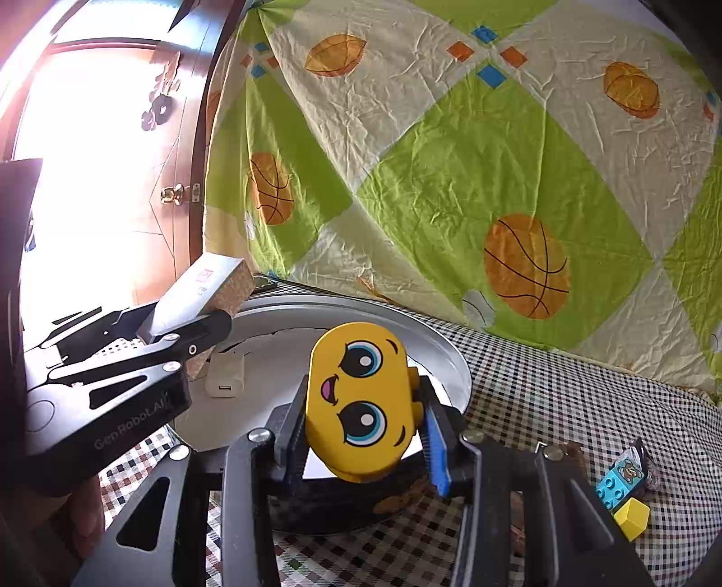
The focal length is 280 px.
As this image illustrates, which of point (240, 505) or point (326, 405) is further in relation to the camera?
point (326, 405)

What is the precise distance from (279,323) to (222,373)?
0.12 meters

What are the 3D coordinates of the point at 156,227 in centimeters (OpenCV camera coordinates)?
(-72.8, -29.3, 73.9)

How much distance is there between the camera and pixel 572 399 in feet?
0.90

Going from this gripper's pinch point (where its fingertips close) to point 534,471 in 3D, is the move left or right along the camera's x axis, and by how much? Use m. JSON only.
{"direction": "right", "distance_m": 0.049}

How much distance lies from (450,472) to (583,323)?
43.9 centimetres

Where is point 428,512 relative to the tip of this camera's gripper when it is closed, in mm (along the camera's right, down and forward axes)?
(44, 103, 22)

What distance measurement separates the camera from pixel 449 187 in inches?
15.04

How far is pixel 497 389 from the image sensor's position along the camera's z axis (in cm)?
29.9

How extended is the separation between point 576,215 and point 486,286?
0.626 ft

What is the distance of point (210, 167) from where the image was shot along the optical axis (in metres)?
0.55

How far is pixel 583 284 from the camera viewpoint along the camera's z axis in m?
0.33

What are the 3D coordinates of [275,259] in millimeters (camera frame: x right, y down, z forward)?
(-189, -109, 566)

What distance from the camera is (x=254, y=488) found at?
0.178ft

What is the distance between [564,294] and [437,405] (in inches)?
15.34

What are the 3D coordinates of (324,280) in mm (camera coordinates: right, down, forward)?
(-80, -61, 549)

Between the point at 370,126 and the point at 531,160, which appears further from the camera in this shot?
the point at 370,126

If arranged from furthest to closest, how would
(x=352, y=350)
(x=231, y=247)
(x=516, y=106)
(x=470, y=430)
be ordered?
(x=231, y=247) > (x=516, y=106) > (x=352, y=350) > (x=470, y=430)

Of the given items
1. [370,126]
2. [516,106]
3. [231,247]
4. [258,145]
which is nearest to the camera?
[516,106]

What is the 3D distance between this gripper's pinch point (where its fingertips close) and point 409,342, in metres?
0.20

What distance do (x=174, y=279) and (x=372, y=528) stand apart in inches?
35.72

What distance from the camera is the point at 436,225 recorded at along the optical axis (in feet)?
1.35

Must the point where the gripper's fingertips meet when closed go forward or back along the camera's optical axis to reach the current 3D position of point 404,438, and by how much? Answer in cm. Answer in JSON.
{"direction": "back", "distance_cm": 4.5}

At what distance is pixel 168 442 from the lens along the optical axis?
166 millimetres

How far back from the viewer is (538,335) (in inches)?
15.76

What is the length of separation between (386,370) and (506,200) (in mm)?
368

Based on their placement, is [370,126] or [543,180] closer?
[543,180]
